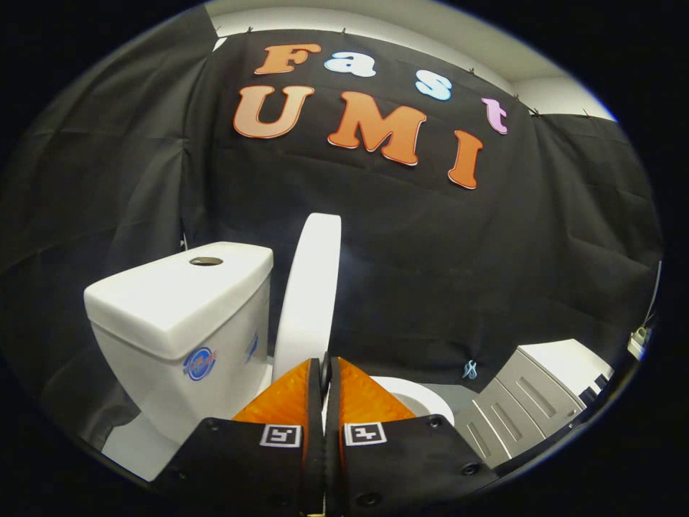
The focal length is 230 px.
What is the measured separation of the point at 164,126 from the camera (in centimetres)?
64.1

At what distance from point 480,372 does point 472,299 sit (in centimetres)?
75.4

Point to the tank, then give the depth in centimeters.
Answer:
[174, 309], 15.5 centimeters

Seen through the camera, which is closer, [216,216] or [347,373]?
[347,373]

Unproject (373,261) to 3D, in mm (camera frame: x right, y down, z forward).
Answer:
(128, 12, 1023)

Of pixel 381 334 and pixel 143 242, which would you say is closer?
pixel 143 242

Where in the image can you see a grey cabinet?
(522, 409)

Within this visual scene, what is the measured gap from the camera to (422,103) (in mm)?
858

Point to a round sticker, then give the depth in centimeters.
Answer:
[199, 363], 17.5 centimeters

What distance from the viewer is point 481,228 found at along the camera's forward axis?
3.391ft

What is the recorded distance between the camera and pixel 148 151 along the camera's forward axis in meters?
0.609

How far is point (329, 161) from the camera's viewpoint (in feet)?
2.951

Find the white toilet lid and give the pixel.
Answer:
(311, 287)

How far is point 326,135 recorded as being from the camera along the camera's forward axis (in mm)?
867

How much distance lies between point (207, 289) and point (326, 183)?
818 millimetres

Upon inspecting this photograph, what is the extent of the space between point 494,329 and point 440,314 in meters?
0.475

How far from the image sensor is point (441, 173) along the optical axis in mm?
951

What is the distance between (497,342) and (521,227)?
0.837 metres

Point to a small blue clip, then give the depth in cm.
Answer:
[469,370], 126.3 cm

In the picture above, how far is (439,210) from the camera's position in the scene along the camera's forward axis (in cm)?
99.2

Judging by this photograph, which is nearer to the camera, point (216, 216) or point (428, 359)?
point (216, 216)

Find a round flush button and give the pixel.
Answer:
(206,261)

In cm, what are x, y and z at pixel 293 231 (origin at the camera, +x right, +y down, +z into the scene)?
(-21.2, -13.2, 97.0)
